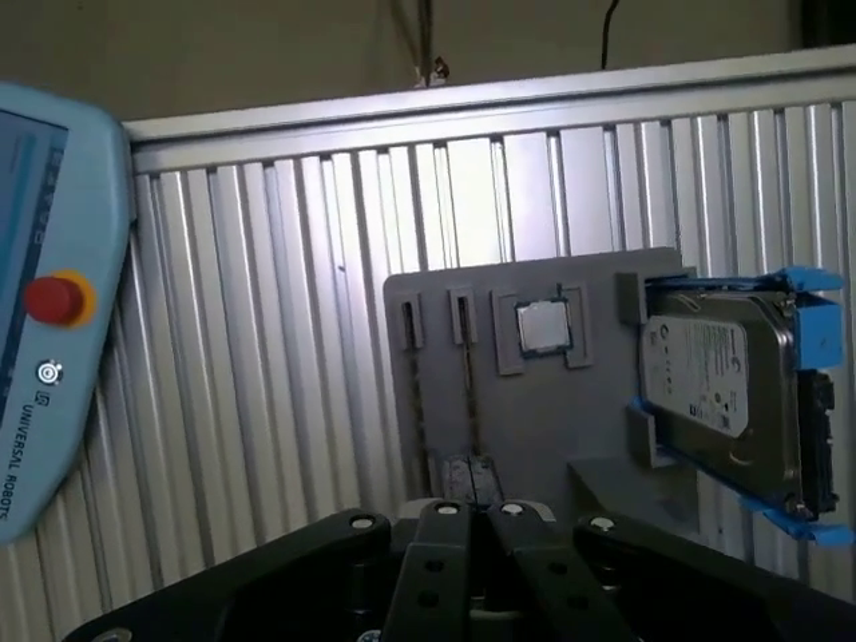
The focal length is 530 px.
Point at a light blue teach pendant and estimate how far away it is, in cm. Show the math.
Location: (34, 336)
Edges: (67, 99), (67, 472)
Apparent size = 472 - 99 = 373 px
Real size ≈ 24.2 cm
Distance from the camera = focal length * real size / apparent size = 530 * 24.2 / 373 = 34.4 cm
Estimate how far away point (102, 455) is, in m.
0.377
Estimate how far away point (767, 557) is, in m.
0.387
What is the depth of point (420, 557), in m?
0.090
